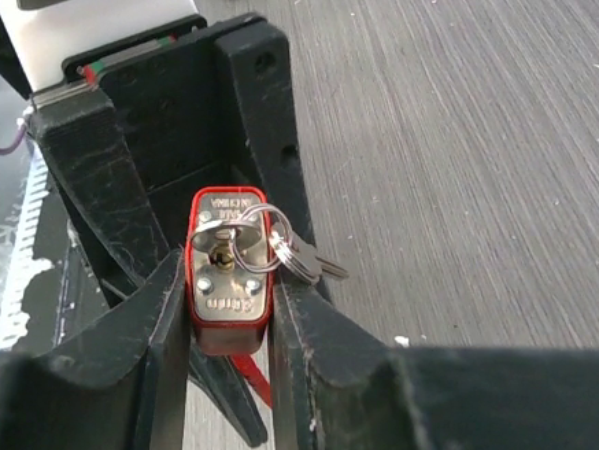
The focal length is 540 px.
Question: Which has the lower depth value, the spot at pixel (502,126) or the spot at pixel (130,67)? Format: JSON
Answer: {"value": "spot at pixel (130,67)"}

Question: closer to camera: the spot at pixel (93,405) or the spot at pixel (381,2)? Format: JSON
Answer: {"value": "spot at pixel (93,405)"}

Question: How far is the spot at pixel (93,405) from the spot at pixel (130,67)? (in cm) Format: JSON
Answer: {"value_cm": 12.6}

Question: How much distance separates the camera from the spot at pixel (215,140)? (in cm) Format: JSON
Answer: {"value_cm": 18.8}

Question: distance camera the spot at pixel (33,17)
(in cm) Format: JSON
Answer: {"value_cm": 15.0}

